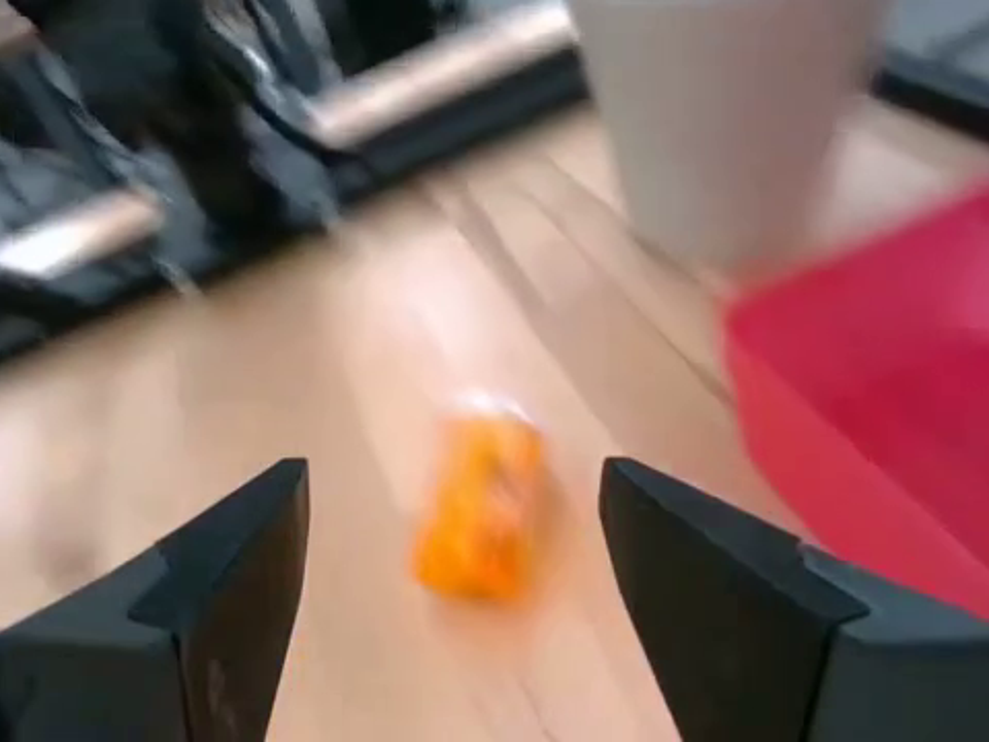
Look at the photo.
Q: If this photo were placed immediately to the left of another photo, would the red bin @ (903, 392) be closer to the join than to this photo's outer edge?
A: yes
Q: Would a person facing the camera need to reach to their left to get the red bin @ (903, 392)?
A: yes
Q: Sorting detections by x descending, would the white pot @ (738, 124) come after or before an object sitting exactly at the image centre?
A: before
